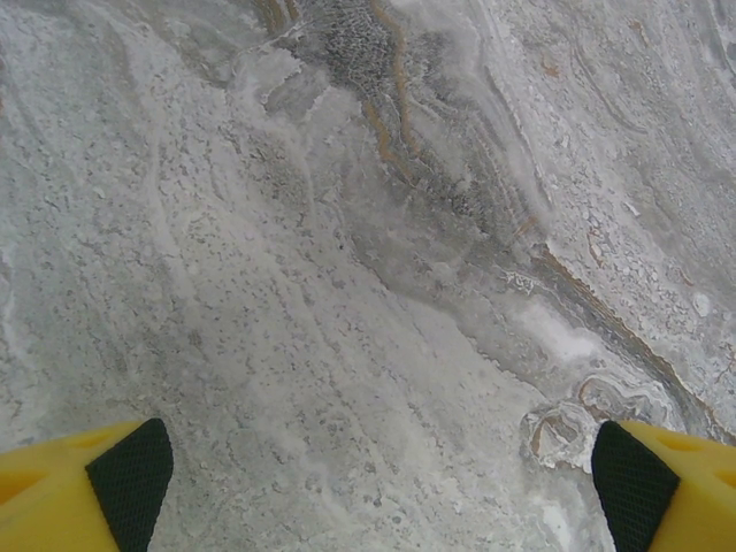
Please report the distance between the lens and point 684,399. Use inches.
7.2 inches.
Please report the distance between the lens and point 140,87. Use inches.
4.9 inches.
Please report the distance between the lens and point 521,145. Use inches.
6.8 inches.
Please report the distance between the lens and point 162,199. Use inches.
4.9 inches.
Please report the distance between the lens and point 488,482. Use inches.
5.8 inches.
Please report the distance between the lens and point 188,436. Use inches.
4.6 inches.
